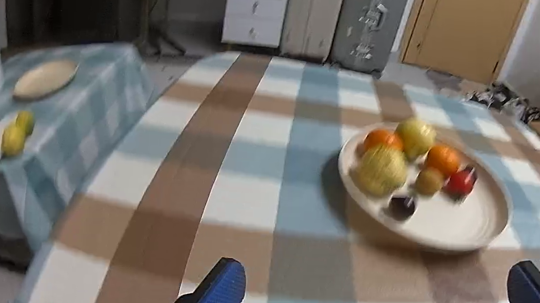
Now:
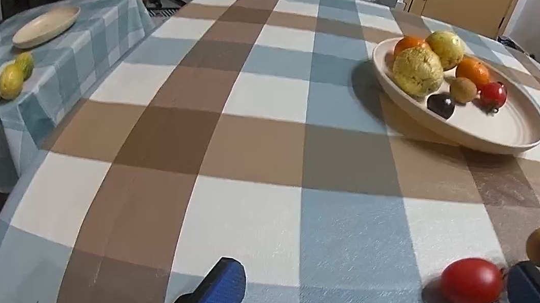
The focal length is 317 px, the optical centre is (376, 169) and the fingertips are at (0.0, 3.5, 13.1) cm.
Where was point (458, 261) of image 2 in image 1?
out of view
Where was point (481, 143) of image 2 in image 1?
[435, 247]
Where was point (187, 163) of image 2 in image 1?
[172, 268]
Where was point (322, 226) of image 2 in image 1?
out of view
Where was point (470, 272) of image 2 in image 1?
out of view
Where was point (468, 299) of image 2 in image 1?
out of view
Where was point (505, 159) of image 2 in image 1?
[463, 255]
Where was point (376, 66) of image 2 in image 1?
[342, 167]
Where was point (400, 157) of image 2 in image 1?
[359, 263]
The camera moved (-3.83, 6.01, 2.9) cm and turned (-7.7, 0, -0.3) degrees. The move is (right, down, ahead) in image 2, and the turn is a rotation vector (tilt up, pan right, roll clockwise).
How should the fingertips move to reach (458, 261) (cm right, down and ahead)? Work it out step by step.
Same point in image 1: out of view, so can't triangulate
Estimated depth: about 18.2 cm
Right of the camera: about 5.0 cm
Down from the camera: about 5.6 cm
Offset = (right, down, depth) - fingertips = (5.0, 5.6, 18.2) - (0.0, 3.5, 13.1) = (5.0, 2.1, 5.1) cm
Is that point where the fingertips would close? no
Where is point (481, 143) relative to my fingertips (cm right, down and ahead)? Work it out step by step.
Same point in image 1: (435, 247)
Lens distortion: too large to triangulate
Estimated depth: about 27.8 cm
Right of the camera: about 9.6 cm
Down from the camera: about -2.4 cm
Offset = (right, down, depth) - fingertips = (9.6, -2.4, 27.8) - (0.0, 3.5, 13.1) = (9.6, -5.9, 14.7) cm
Is that point where the fingertips would close? no
